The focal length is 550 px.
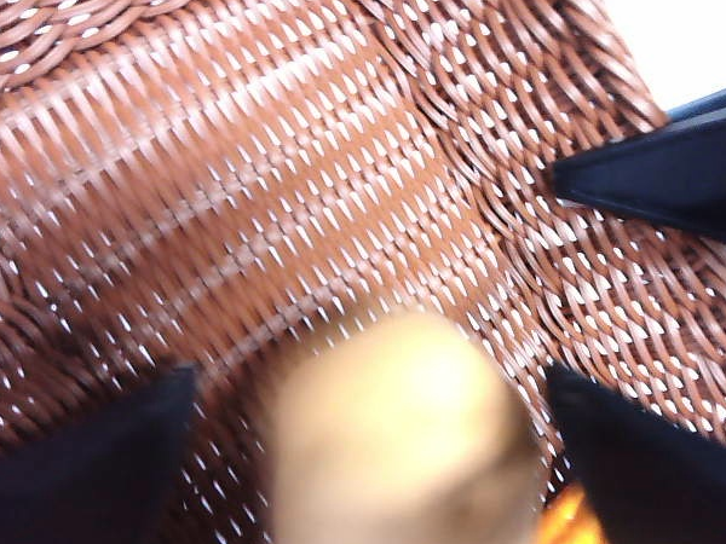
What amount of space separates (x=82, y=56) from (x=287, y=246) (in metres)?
0.08

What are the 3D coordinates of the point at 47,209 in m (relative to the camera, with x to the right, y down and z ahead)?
(-0.084, -0.017, 0.149)

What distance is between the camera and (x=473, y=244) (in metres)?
0.20

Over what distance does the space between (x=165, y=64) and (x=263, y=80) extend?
1.10 inches

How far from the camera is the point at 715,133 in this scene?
0.12m

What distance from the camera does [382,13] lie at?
178 millimetres

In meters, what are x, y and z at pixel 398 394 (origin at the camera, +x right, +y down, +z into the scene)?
(0.008, 0.028, 0.126)

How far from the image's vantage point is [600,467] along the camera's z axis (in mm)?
108

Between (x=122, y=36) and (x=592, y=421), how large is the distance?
154 millimetres

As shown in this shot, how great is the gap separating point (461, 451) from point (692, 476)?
50 mm

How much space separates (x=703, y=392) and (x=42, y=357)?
192 millimetres

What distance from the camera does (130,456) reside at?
10.2 cm

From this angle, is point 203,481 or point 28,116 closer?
point 28,116

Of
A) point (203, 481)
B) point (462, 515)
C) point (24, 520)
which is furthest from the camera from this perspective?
point (203, 481)

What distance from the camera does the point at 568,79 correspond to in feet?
0.48

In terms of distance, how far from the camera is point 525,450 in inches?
5.13

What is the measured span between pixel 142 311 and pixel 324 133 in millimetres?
77

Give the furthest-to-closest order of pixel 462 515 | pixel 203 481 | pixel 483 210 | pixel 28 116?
pixel 483 210
pixel 203 481
pixel 28 116
pixel 462 515

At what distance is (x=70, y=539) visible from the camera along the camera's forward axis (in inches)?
3.40

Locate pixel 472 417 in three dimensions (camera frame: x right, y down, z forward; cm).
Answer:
(2.5, 3.4, 12.6)

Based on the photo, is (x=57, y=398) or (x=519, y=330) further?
(x=519, y=330)

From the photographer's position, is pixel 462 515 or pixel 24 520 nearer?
pixel 24 520

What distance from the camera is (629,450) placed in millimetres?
98
